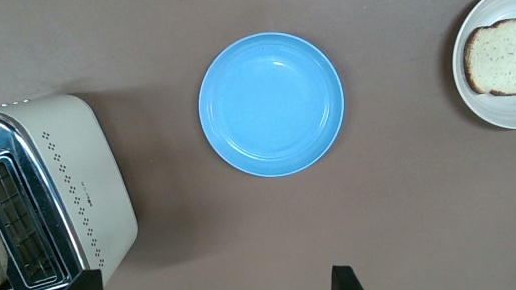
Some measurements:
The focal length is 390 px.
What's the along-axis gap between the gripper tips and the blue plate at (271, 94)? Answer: 15.1 in
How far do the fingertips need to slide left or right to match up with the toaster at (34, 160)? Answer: left by 8.0 in
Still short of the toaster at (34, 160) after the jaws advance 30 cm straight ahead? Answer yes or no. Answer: no
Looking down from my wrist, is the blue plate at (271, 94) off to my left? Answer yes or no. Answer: no
